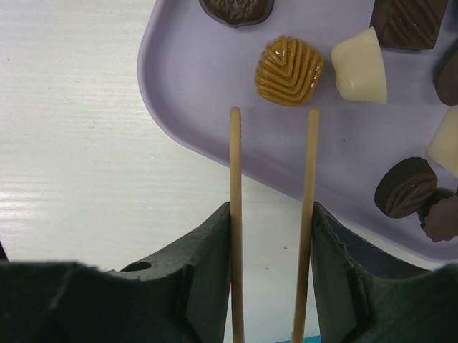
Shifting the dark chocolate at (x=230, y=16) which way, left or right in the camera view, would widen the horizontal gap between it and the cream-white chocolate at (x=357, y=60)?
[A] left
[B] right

[A] left

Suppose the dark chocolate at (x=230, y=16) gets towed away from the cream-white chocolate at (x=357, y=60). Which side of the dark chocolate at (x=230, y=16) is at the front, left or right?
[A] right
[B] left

[B] left

